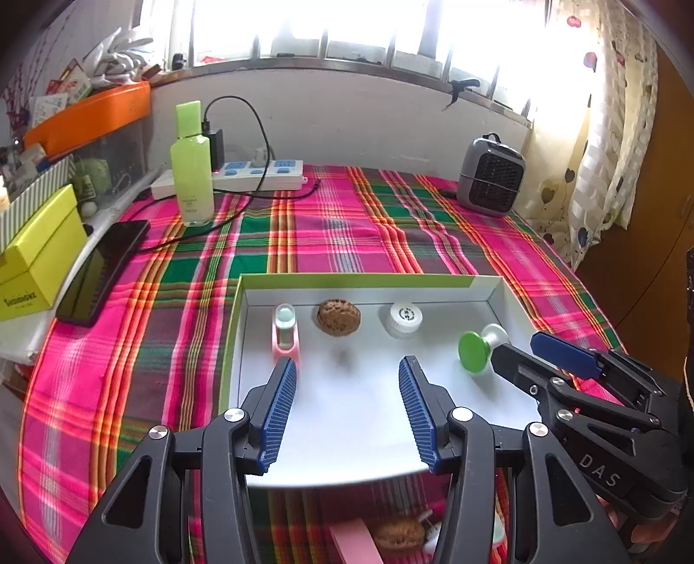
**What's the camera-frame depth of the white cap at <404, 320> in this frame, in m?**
approx. 0.199 metres

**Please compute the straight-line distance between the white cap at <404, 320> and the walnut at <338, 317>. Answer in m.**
approx. 0.051 metres

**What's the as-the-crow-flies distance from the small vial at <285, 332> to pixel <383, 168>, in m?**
approx. 0.526 metres

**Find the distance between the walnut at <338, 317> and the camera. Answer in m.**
approx. 0.189 metres

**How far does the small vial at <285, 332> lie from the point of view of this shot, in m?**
approx. 0.177 metres

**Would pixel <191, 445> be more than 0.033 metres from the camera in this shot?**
yes

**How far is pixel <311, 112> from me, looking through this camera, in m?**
approx. 0.457 metres

